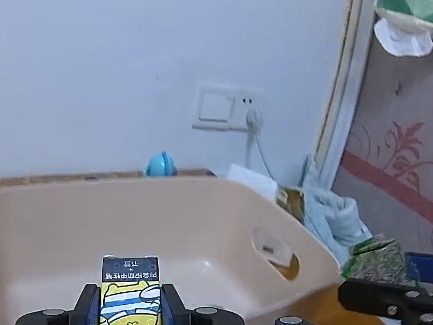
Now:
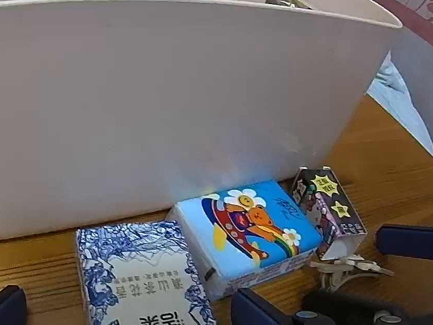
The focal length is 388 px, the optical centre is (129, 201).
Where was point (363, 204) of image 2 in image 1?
out of view
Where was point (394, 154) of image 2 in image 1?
out of view
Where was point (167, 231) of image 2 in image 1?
out of view
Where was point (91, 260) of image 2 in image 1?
out of view
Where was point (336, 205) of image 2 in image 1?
out of view
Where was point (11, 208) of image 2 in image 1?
out of view
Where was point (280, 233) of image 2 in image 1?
out of view
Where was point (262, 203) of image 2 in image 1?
out of view
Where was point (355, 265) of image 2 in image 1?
out of view
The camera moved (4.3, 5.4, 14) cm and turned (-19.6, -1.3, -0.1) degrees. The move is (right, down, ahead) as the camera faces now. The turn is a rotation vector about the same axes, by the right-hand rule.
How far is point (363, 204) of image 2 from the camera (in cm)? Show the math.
In image 1: out of view, so can't triangulate
Depth ≈ 23.2 cm
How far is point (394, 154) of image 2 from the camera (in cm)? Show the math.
In image 1: out of view, so can't triangulate
Depth ≈ 28.3 cm
